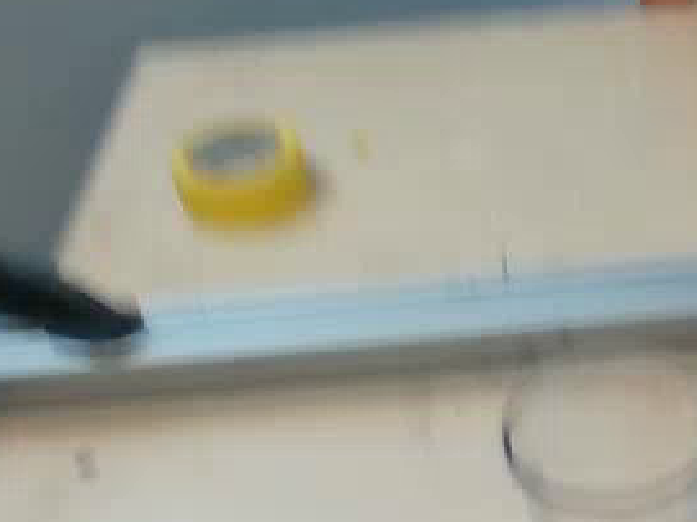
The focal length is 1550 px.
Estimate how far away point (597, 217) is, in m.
0.617
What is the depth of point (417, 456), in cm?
52.7
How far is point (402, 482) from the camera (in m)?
0.519
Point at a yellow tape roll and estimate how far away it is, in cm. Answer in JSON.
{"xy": [237, 173], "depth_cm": 63.4}
